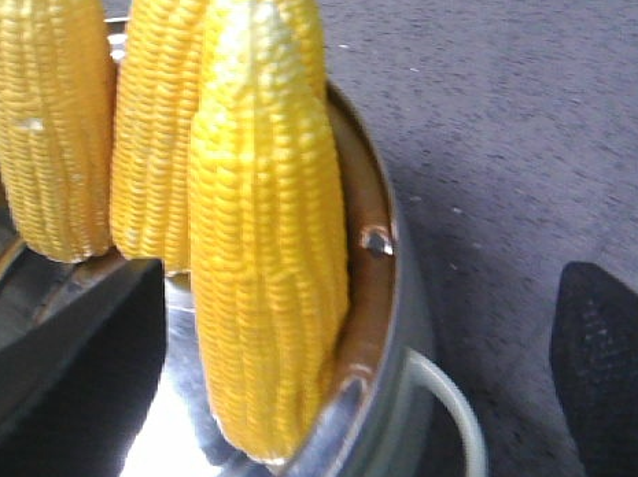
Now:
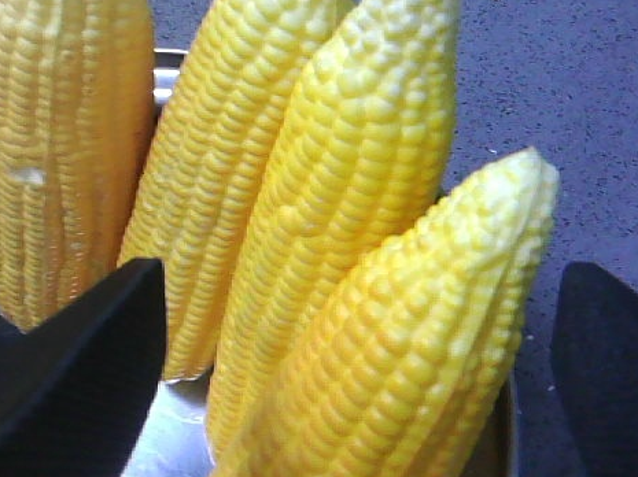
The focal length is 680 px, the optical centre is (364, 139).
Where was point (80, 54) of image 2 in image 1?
[50, 25]
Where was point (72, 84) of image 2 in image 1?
[49, 48]
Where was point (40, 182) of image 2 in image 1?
[40, 128]
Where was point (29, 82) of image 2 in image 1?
[18, 52]
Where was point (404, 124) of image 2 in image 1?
[280, 37]
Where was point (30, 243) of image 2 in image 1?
[42, 179]
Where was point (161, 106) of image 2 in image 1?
[118, 62]
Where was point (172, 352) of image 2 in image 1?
[166, 248]
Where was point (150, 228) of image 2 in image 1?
[129, 151]
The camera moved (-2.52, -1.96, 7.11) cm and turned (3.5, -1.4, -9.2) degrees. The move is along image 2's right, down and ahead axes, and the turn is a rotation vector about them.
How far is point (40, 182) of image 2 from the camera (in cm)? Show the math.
Same point in image 1: (40, 128)
Lens distortion: small
Without the rotation = (40, 128) rotated by (-3.5, 1.4, 9.2) degrees = (63, 120)
Parallax in y = 120 − 182 = -62 px
Pixels from centre = 120 − 139 = -19 px
Depth = (focal length × move down − pixels from centre × move ahead) / parallax = (680 × (-1.96) − (-19) × 7.11) / (-62) = (-1332.8 − (-135.09)) / (-62) = -1197.71 / (-62) = 19.3 cm
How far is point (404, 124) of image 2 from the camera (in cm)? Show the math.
Same point in image 1: (280, 37)
Lens distortion: small
Without the rotation = (280, 37) rotated by (-3.5, 1.4, 9.2) degrees = (311, 69)
Parallax in x = 311 − 404 = -93 px
Pixels from centre = 311 − 364 = -53 px
Depth = (focal length × move right − pixels from centre × move ahead) / parallax = (680 × (-2.52) − (-53) × 7.11) / (-93) = (-1713.6 − (-376.83)) / (-93) = -1336.77 / (-93) = 14.4 cm
